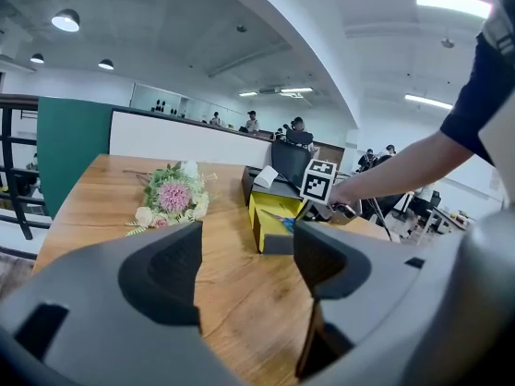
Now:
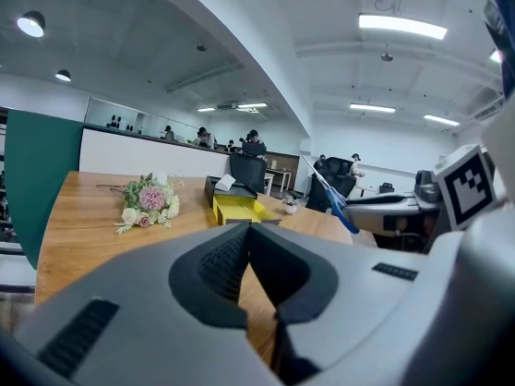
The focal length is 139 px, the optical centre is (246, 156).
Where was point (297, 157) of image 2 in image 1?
[342, 149]
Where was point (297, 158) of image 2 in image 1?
[342, 150]
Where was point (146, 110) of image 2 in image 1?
[189, 94]
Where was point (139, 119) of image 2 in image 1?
[183, 103]
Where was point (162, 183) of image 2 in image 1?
[191, 174]
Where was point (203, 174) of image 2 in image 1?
[242, 163]
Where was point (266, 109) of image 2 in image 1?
[311, 94]
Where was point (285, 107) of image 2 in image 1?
[334, 93]
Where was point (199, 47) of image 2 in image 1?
[240, 28]
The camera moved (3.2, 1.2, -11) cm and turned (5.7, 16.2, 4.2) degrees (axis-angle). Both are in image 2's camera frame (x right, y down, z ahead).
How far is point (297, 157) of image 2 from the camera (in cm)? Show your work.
Same point in image 1: (342, 149)
Lens distortion: too large to triangulate
Depth by eye: about 486.8 cm
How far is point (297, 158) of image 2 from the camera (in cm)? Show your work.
Same point in image 1: (342, 150)
Lens distortion: too large to triangulate
Depth by eye: about 487.3 cm
